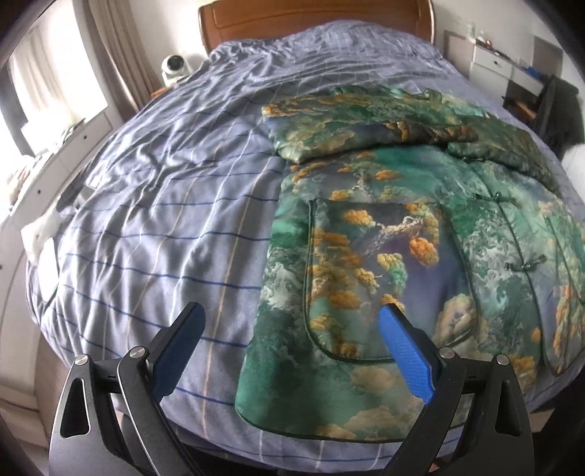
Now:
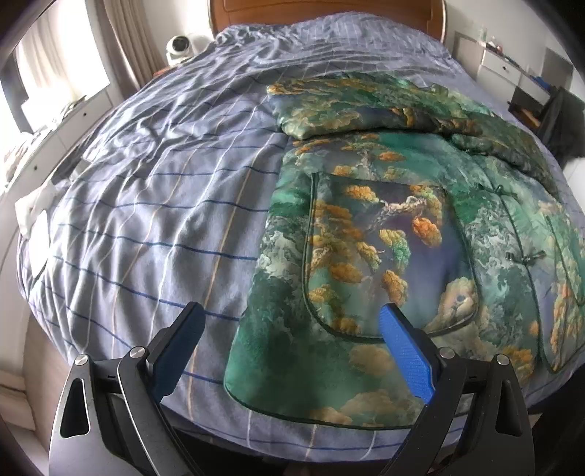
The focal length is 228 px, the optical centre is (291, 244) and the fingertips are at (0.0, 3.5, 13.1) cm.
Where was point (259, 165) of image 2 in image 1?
[258, 193]
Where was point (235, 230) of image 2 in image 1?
[239, 260]
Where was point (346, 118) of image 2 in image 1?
[341, 138]
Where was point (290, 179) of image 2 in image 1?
[288, 208]
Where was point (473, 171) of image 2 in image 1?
[470, 181]
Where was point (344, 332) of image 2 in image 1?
[345, 356]
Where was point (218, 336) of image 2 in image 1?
[228, 362]
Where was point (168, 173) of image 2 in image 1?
[170, 203]
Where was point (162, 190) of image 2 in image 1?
[166, 221]
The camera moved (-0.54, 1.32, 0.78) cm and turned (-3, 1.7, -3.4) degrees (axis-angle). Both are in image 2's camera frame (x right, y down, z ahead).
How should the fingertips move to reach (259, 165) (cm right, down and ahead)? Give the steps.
In image 1: (258, 193)
Lens distortion: too large to triangulate
Estimated depth: about 23.5 cm
Right of the camera: about -3.5 cm
Down from the camera: about -8.5 cm
Offset = (right, down, depth) - fingertips = (-3.5, -8.5, 23.5) - (0.0, 3.5, 13.1) = (-3.5, -12.0, 10.4) cm
Is that point where the fingertips would close? no
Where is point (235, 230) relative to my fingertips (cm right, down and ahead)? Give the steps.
In image 1: (239, 260)
Lens distortion: small
With the camera's turn undone = (239, 260) rotated by (3, -1.7, 3.4) degrees = (231, 245)
Shift in y = 245 - 230 = 15 px
Pixels from centre = 245 - 244 = 1 px
Depth = (focal length * move down - pixels from centre * move ahead) / shift = (228 * 1.32 - 1 * 0.78) / 15 = (300.96 - 0.78) / 15 = 300.18 / 15 = 20.0 cm
Right of the camera = (x - centre x) * depth / focal length = (235 - 291) * 20.0 / 228 = -4.9 cm
Down from the camera = (y - centre y) * depth / focal length = (230 - 244) * 20.0 / 228 = -1.2 cm
Offset = (right, down, depth) - fingertips = (-4.9, -1.2, 20.0) - (0.0, 3.5, 13.1) = (-4.9, -4.7, 6.9) cm
Is that point where the fingertips would close? no
